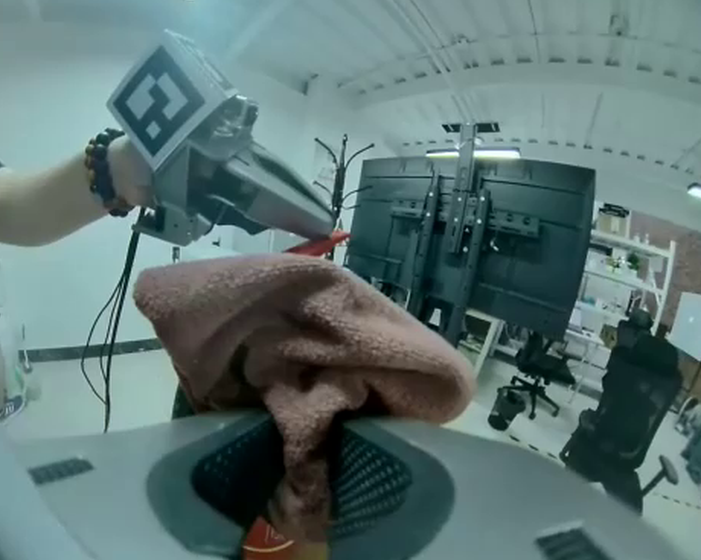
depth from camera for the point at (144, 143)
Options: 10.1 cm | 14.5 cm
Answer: 10.1 cm
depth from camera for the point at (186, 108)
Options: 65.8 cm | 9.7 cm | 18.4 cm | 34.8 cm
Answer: 9.7 cm
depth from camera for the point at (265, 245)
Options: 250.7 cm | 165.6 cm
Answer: 165.6 cm
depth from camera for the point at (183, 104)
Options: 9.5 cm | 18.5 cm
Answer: 9.5 cm
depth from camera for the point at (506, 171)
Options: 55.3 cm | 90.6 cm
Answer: 90.6 cm
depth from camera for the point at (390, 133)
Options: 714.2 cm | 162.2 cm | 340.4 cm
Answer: 340.4 cm
